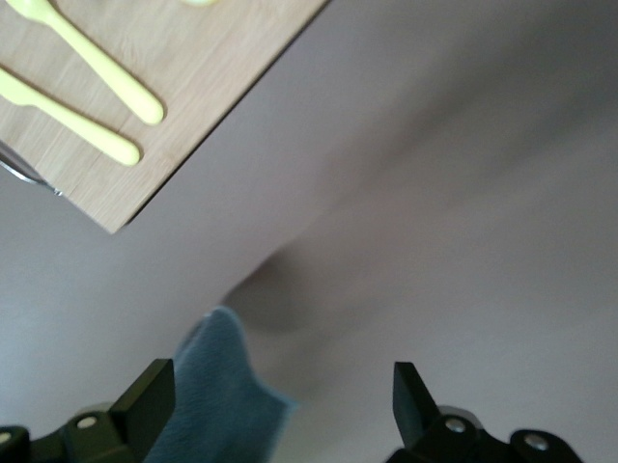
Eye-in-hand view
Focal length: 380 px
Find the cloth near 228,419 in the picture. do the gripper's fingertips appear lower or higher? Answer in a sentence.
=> The gripper's fingertips are higher in the picture.
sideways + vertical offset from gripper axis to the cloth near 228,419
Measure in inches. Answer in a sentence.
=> Aligning the claw with the cloth near 228,419 in the gripper frame takes 1.7 inches left and 3.0 inches down.
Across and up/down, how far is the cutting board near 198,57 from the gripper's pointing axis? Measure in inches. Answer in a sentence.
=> Aligning the claw with the cutting board near 198,57 in the tool frame takes 3.0 inches left and 7.1 inches up.
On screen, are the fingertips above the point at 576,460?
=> Yes.
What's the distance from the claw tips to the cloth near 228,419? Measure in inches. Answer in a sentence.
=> The gap from the gripper tips to the cloth near 228,419 is around 4.6 inches.
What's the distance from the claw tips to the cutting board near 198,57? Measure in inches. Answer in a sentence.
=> The gap from the gripper tips to the cutting board near 198,57 is around 9.7 inches.
